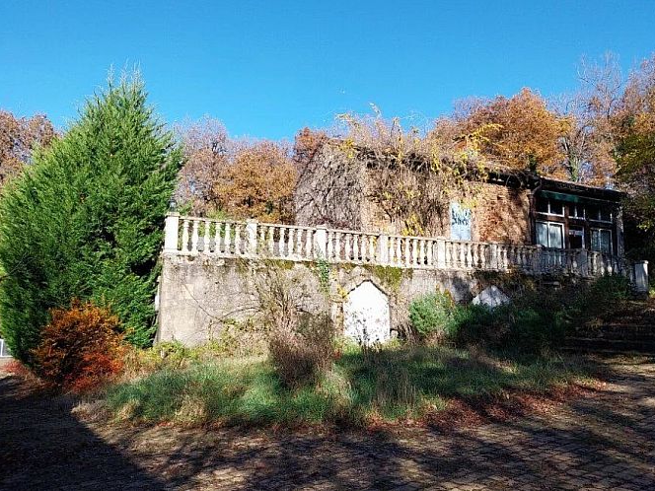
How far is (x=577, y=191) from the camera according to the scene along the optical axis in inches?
847

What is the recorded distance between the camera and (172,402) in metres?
7.20

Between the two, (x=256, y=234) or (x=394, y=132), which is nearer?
(x=256, y=234)

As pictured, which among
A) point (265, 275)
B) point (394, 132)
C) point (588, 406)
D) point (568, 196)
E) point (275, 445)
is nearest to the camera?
point (275, 445)

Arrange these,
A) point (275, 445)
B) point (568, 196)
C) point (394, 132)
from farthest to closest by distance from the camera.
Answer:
point (568, 196) → point (394, 132) → point (275, 445)

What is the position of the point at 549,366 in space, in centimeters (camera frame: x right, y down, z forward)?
(408, 222, 920)

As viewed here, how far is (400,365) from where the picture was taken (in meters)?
9.13

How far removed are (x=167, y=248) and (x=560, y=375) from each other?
8.69 metres

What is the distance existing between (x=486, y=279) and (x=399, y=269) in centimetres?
307

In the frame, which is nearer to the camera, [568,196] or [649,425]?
[649,425]

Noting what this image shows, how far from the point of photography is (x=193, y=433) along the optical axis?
6.44m

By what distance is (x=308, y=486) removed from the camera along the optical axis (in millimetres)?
4479

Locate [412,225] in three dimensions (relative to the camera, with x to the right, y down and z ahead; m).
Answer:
(2.97, -0.70, 17.40)

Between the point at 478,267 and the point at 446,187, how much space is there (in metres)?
3.66

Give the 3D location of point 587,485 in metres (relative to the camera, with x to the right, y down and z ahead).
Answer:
(2.25, 2.08, 4.35)

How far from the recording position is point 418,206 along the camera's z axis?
17.6 metres

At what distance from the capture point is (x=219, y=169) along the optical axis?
115 feet

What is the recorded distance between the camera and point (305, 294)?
42.3 ft

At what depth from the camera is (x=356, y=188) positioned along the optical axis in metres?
18.0

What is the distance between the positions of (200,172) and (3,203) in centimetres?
2251

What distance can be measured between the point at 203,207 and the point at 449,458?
98.5 ft

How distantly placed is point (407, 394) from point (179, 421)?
323cm

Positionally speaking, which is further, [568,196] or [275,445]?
[568,196]
